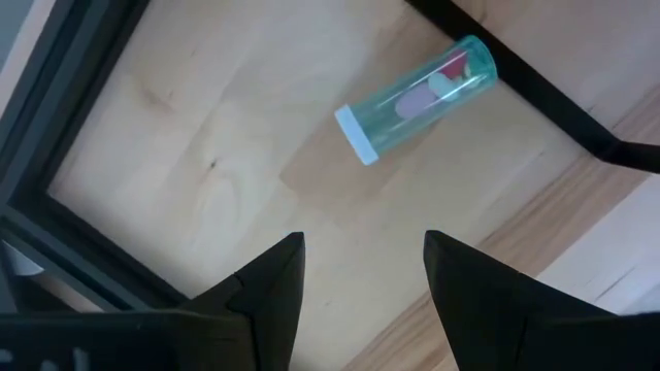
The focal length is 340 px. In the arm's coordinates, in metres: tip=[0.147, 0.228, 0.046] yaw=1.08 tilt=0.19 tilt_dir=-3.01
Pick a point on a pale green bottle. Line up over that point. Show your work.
Pale green bottle: pixel (418, 99)
Going straight down, the gripper lands at: (367, 205)
Error right in the image ~ 0.022 m
Error up in the image ~ 0.050 m
Image right, in the arm's axes = (cos(yaw), sin(yaw)) = (cos(1.08), sin(1.08)) = (0.471, 0.882)
Image up, in the arm's axes = (-sin(yaw), cos(yaw)) = (-0.882, 0.471)
Move = error right * image right + error up * image up = 0.022 * (0.471, 0.882) + 0.050 * (-0.882, 0.471) = (-0.034, 0.043) m
New position = tip + move = (0.147, 0.228) + (-0.034, 0.043) = (0.113, 0.271) m
Distance to move = sqrt((-0.034)**2 + 0.043**2) = 0.055 m
Lined up to begin with (within 0.02 m)? 0.055 >= 0.02, so no
